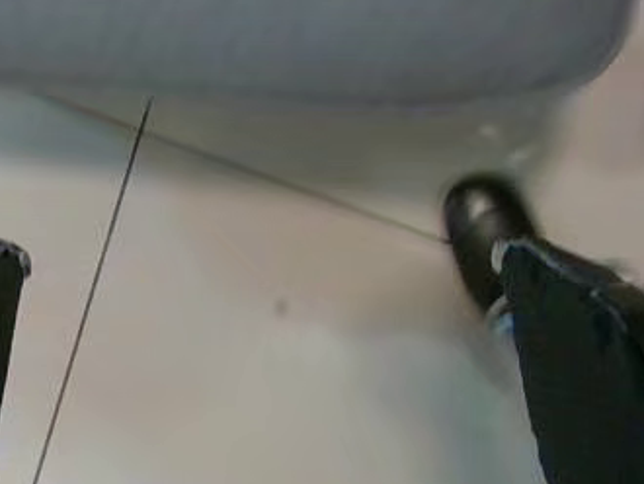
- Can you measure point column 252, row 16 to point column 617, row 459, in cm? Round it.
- 25 centimeters.
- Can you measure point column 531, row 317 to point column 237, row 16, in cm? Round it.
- 22 centimeters.
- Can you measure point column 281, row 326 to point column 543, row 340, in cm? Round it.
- 62 centimeters.
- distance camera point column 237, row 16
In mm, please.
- 302 millimeters.
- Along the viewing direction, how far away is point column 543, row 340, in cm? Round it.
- 11 centimeters.
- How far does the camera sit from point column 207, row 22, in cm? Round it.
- 30 centimeters.
